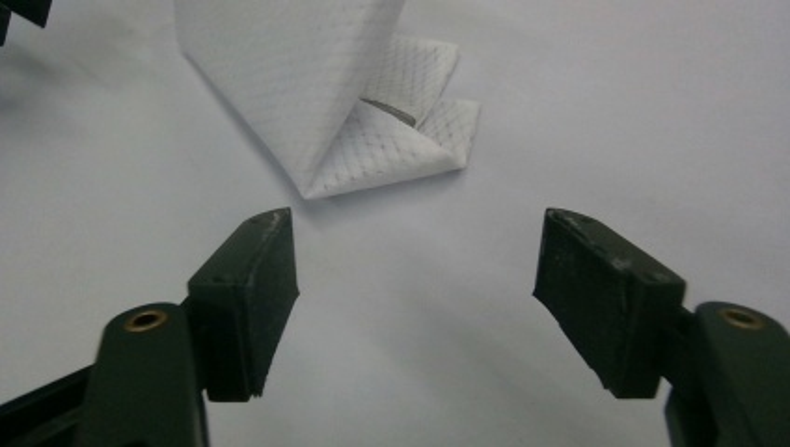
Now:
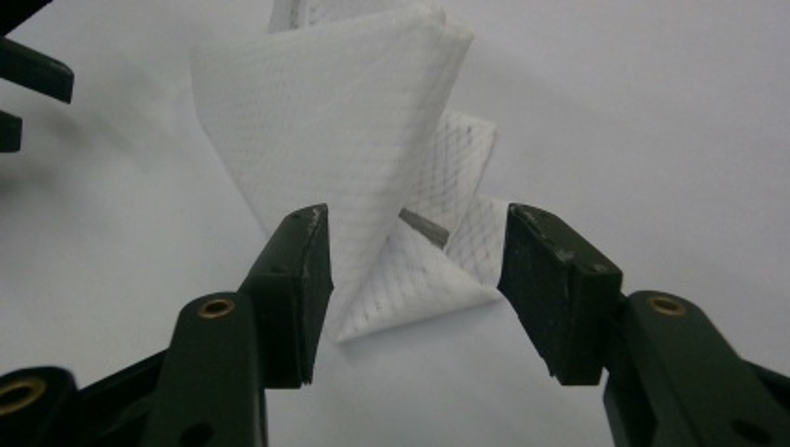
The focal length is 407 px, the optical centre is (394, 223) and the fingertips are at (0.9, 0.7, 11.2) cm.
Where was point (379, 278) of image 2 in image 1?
[348, 144]
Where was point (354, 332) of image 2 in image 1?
[325, 190]
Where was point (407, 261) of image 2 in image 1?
[376, 131]
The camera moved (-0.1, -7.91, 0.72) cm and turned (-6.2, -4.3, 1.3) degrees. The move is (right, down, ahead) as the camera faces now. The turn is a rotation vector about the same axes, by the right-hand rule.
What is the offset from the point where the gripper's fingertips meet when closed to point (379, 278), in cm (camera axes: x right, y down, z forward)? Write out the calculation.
In image 1: (348, 144)
Lens distortion: small
Corrected for the turn = (348, 144) rotated by (6.2, 4.3, -1.3) degrees = (376, 98)
Disparity in y = 98 - 278 = -180 px
Pixels from centre = 98 - 223 = -125 px
Depth = (focal length × move down - pixels from centre × move ahead) / disparity = (407 × (-7.91) - (-125) × 0.72) / (-180) = (-3219.37 - (-90)) / (-180) = -3129.37 / (-180) = 17.4 cm
Right of the camera = (x - centre x) × depth / focal length = (379 - 394) × 17.4 / 407 = -0.6 cm
Down from the camera = (y - centre y) × depth / focal length = (278 - 223) × 17.4 / 407 = 2.4 cm
From the fingertips = (right, down, depth) - fingertips = (-0.6, 2.4, 17.4) - (0.9, 0.7, 11.2) = (-1.5, 1.7, 6.2) cm
Between the fingers? no
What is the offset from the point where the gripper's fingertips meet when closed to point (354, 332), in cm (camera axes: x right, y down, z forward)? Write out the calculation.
In image 1: (325, 190)
Lens distortion: small
Corrected for the turn = (325, 190) rotated by (6.2, 4.3, -1.3) degrees = (354, 147)
Disparity in y = 147 - 332 = -185 px
Pixels from centre = 147 - 223 = -76 px
Depth = (focal length × move down - pixels from centre × move ahead) / disparity = (407 × (-7.91) - (-76) × 0.72) / (-185) = (-3219.37 - (-54.72)) / (-185) = -3164.65 / (-185) = 17.1 cm
Right of the camera = (x - centre x) × depth / focal length = (354 - 394) × 17.1 / 407 = -1.7 cm
Down from the camera = (y - centre y) × depth / focal length = (332 - 223) × 17.1 / 407 = 4.6 cm
From the fingertips = (right, down, depth) - fingertips = (-1.7, 4.6, 17.1) - (0.9, 0.7, 11.2) = (-2.6, 3.9, 5.9) cm
Between the fingers? no
